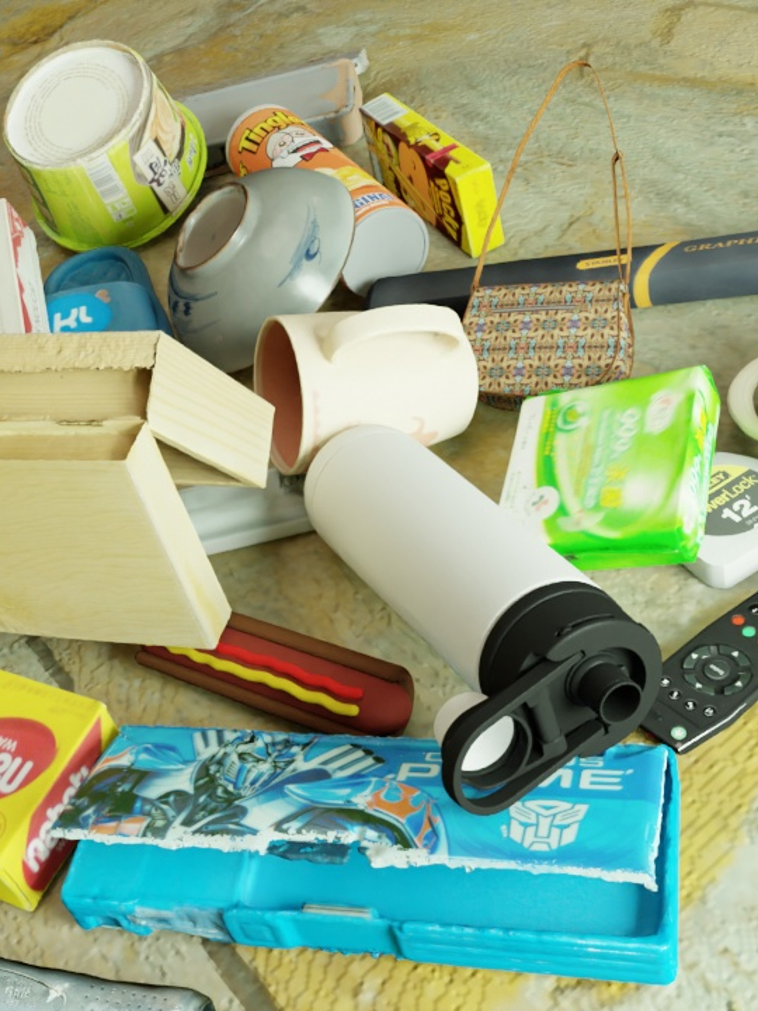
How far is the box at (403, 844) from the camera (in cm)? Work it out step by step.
Edge pixels: (53, 832), (678, 856)
Physical size parallel to the image plane: about 25.1 cm
Size in pixels = sqrt((678 - 53)^2 + (856 - 832)^2) = 625 px
Focal length: about 1290 px
Depth = focal length * physical size / size in pixels = 1290 * 25.1 / 625 = 51.8 cm
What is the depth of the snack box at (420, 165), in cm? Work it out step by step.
Edge pixels: (360, 112), (490, 219)
Physical size parallel to the image plane: about 11.3 cm
Size in pixels = sqrt((490 - 360)^2 + (219 - 112)^2) = 168 px
Depth = focal length * physical size / size in pixels = 1290 * 11.3 / 168 = 86.8 cm
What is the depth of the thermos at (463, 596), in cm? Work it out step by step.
Edge pixels: (354, 426), (537, 785)
Physical size parallel to the image plane: about 17.7 cm
Size in pixels = sqrt((537 - 354)^2 + (785 - 426)^2) = 403 px
Depth = focal length * physical size / size in pixels = 1290 * 17.7 / 403 = 56.7 cm
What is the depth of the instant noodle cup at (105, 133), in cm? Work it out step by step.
Edge pixels: (101, 40), (101, 247)
Physical size parallel to the image plane: about 15.6 cm
Size in pixels = 247 - 40 = 207 px
Depth = focal length * physical size / size in pixels = 1290 * 15.6 / 207 = 97.2 cm
